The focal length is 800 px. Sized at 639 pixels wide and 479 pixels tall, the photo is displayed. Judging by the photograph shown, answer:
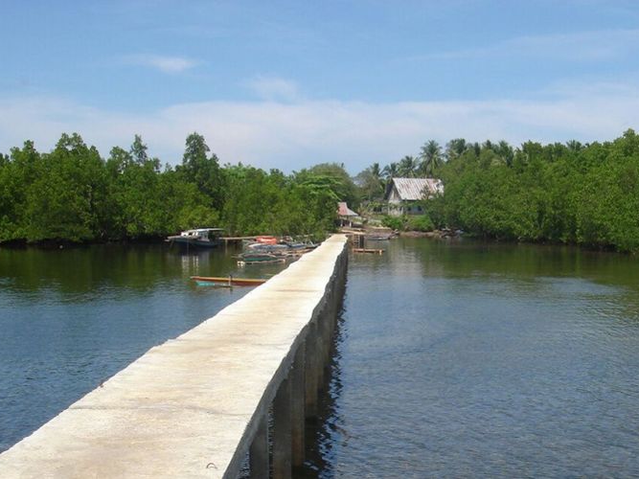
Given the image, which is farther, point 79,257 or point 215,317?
point 79,257

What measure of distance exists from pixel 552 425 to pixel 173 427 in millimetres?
13361

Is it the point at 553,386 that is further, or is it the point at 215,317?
the point at 553,386

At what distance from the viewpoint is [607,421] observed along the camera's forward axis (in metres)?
21.6

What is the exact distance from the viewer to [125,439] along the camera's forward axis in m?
10.2

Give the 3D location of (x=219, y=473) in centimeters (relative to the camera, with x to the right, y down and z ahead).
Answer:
(-113, 266, 901)

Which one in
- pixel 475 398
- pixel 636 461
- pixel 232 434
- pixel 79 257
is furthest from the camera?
pixel 79 257

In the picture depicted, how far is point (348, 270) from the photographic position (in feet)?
215

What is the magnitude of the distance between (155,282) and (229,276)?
5165 mm

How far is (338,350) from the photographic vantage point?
31100mm

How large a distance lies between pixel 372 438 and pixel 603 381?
983 centimetres

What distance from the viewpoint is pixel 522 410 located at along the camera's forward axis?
886 inches

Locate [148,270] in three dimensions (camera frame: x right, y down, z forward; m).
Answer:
(-13.88, 2.54, 64.64)

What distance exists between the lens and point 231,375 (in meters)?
13.9

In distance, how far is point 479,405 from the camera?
23.0 metres

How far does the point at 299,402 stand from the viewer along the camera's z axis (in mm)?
17669

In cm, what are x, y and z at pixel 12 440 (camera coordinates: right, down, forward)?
(-754, 494, 1952)

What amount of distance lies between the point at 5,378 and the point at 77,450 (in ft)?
57.9

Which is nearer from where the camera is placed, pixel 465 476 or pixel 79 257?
pixel 465 476

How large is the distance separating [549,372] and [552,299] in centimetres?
1977

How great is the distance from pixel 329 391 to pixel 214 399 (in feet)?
42.3

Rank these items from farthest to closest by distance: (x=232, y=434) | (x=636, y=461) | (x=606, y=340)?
(x=606, y=340), (x=636, y=461), (x=232, y=434)

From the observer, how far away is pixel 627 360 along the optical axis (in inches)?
1140
